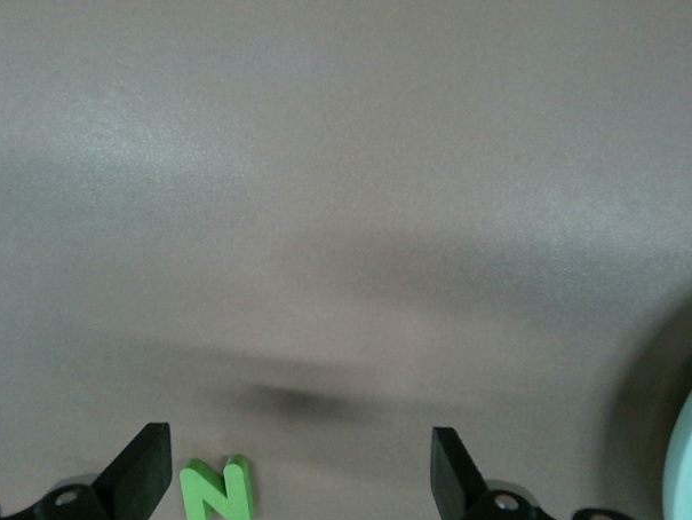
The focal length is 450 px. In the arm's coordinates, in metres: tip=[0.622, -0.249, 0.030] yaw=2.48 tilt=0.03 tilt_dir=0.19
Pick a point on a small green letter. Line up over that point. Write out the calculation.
Small green letter: pixel (205, 489)
Spot straight below the gripper: (308, 407)
Gap right in the picture ≈ -0.048 m
Gap up in the picture ≈ -0.036 m
Picture right, in the arm's axes = (cos(yaw), sin(yaw)) = (cos(2.48), sin(2.48)) = (-0.789, 0.614)
Picture up, in the arm's axes = (-sin(yaw), cos(yaw)) = (-0.614, -0.789)
Move = gap right * picture right + gap up * picture up = -0.048 * (-0.789, 0.614) + (-0.036) * (-0.614, -0.789) = (0.060, -0.001) m
Goal = tip + move = (0.622, -0.249) + (0.060, -0.001) = (0.682, -0.250) m
Distance to move = sqrt(0.060^2 + (-0.001)^2) = 0.060 m
Lined up before moving (within 0.02 m)? 0.060 >= 0.02, so no
